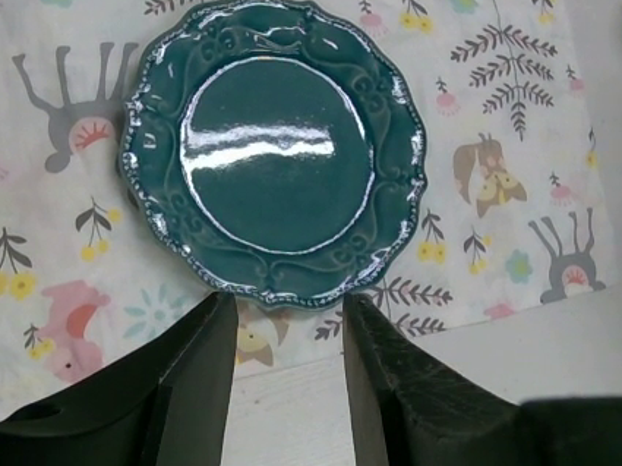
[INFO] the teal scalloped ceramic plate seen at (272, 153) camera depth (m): 0.38
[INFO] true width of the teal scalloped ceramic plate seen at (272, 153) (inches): 8
